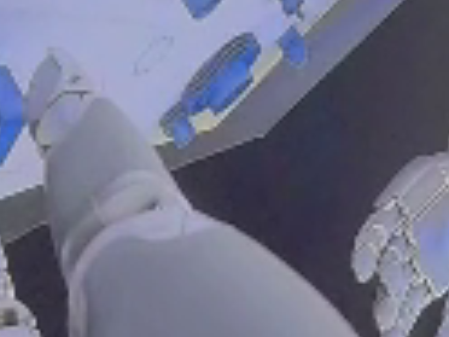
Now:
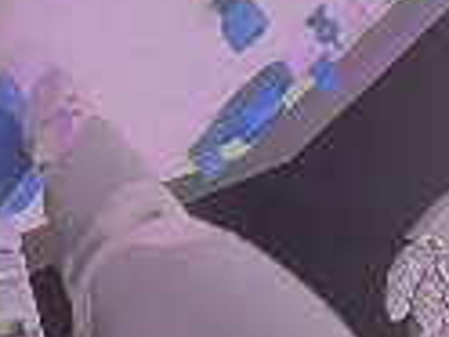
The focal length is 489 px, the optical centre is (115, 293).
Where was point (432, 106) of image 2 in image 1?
[403, 79]
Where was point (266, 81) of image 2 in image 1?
[233, 52]
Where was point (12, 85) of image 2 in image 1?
out of view
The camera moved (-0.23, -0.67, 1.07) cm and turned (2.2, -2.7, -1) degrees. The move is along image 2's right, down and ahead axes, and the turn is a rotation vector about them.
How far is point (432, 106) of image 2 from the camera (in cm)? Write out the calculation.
Same point in image 1: (403, 79)
Lens distortion: too large to triangulate
Estimated depth ≈ 69.4 cm
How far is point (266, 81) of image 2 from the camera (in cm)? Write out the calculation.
Same point in image 1: (233, 52)
Lens distortion: too large to triangulate
Estimated depth ≈ 27.3 cm
